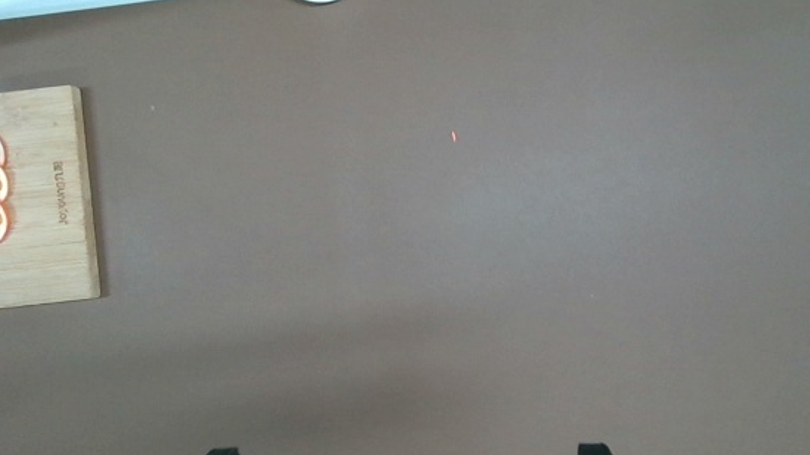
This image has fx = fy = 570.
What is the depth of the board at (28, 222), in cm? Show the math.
True size ~ 23.6 cm
Opposite edges: (16, 92), (37, 304)
Size in pixels = sqrt((37 - 16)**2 + (304 - 92)**2) = 213 px
Depth = focal length * true size / size in pixels = 570 * 23.6 / 213 = 63.2 cm
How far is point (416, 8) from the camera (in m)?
0.633
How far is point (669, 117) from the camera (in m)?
0.623
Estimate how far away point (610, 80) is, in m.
0.626
